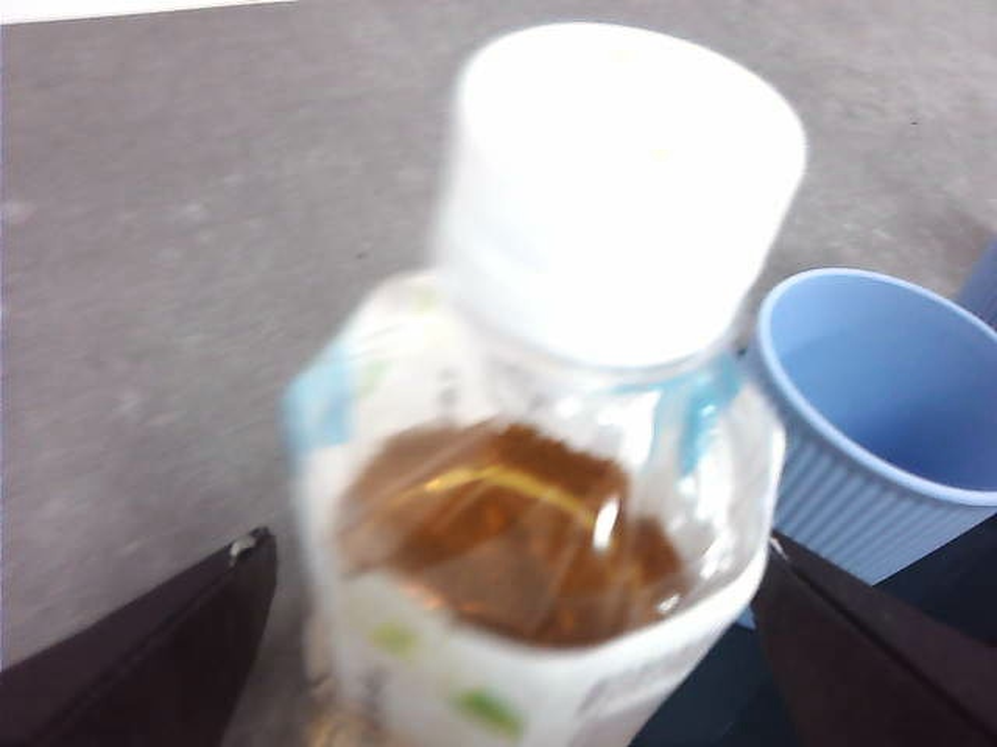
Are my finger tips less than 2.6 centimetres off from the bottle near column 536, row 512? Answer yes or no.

No.

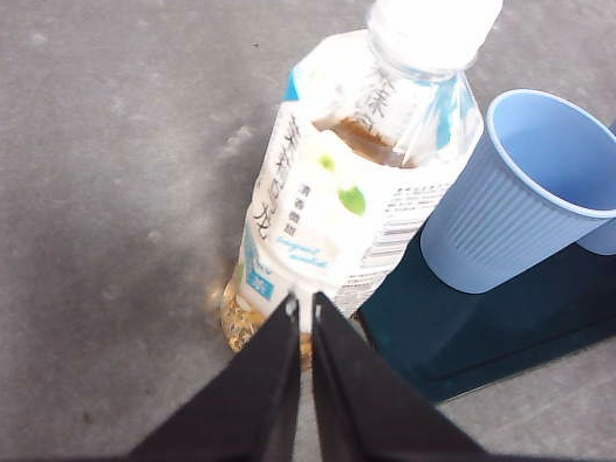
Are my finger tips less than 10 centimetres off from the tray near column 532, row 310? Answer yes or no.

No.

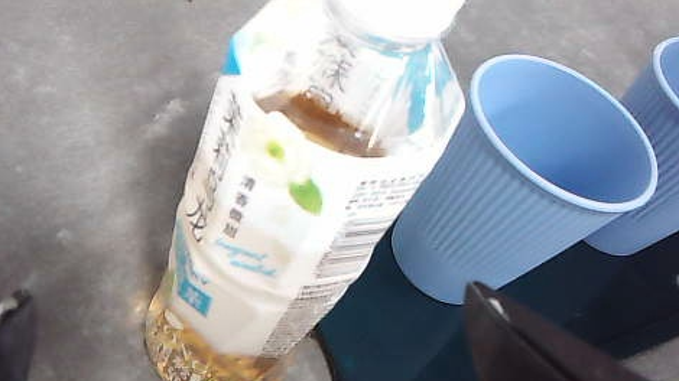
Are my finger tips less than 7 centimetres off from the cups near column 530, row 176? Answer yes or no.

No.

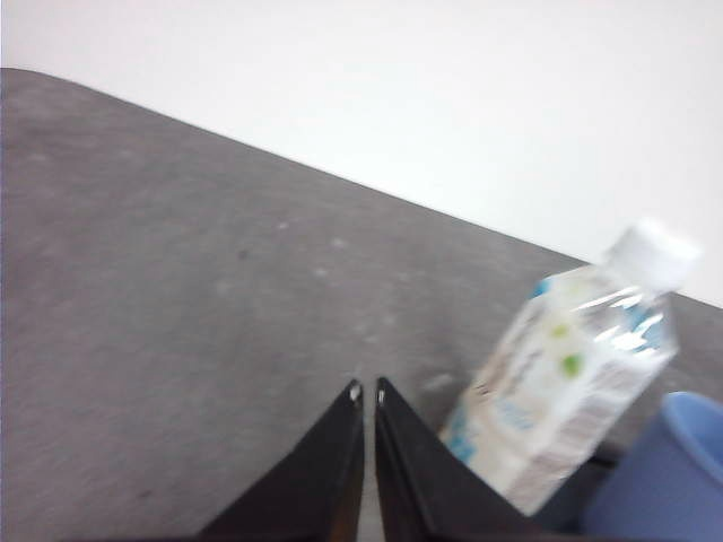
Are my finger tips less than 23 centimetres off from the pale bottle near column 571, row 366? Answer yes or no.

Yes.

